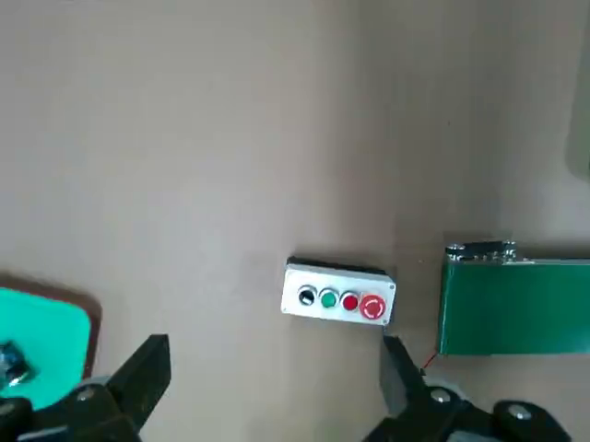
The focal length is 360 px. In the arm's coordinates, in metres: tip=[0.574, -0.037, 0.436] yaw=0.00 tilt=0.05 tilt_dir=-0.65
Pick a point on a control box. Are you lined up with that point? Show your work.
Control box: at (337, 296)
Going straight down, the gripper lands at: (285, 215)
Offset right in the image ≈ 0.077 m
Offset up in the image ≈ -0.115 m
Image right, in the arm's axes = (cos(yaw), sin(yaw)) = (cos(0.00), sin(0.00)) = (1.000, 0.000)
Image up, in the arm's axes = (-sin(yaw), cos(yaw)) = (0.000, 1.000)
Move = offset right × image right + offset up × image up = 0.077 × (1.000, 0.000) + (-0.115) × (0.000, 1.000) = (0.077, -0.115) m
New position = tip + move = (0.574, -0.037) + (0.077, -0.115) = (0.651, -0.152) m
Distance to move = √(0.077² + (-0.115)²) = 0.138 m
Lined up (within 0.02 m)? 0.138 ≥ 0.02, so no
